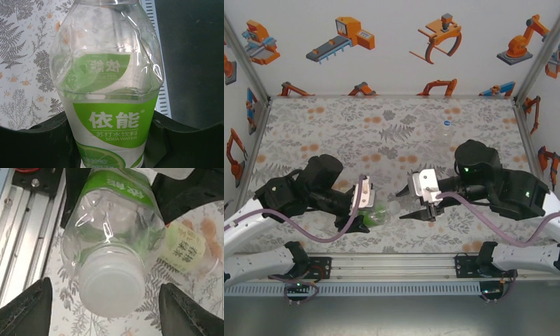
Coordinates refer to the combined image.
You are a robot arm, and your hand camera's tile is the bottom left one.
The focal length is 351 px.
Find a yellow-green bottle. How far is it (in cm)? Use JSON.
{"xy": [188, 249], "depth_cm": 51.5}
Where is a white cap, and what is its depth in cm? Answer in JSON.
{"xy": [112, 284], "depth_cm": 16.9}
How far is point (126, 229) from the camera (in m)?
0.195
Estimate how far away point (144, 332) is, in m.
0.515
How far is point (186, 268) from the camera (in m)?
0.531
